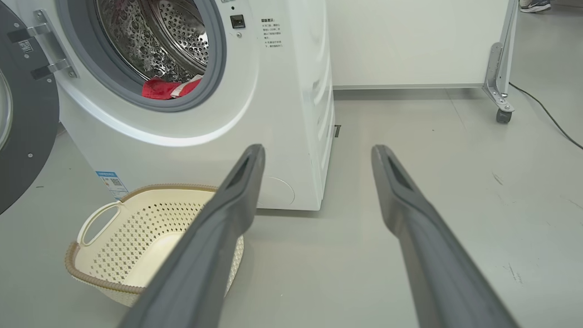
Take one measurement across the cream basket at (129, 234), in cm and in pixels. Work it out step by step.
Real size: about 21.1 cm
Opposite edges: (92, 285), (166, 184)
Size in the image = sqrt((166 - 92)^2 + (285 - 184)^2) = 125 px
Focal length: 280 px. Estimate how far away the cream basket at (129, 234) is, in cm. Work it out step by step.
Distance from the camera = focal length * real size / size in the image = 280 * 21.1 / 125 = 47.3 cm
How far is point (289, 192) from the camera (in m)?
0.573
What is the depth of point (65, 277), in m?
0.548
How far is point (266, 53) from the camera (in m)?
0.411
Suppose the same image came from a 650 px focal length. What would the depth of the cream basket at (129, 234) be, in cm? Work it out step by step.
Distance from the camera = focal length * real size / size in the image = 650 * 21.1 / 125 = 109.7 cm
